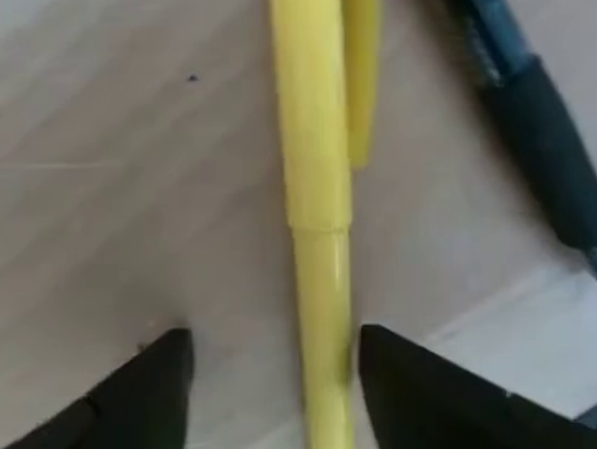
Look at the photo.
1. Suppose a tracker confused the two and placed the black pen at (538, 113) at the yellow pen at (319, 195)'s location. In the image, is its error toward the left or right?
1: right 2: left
2
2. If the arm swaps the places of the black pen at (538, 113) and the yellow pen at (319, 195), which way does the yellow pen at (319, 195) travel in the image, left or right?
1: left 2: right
2
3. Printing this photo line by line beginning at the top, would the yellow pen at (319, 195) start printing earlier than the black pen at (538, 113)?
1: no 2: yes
1
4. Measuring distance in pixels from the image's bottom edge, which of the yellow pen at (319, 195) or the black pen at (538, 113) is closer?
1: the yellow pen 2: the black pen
1
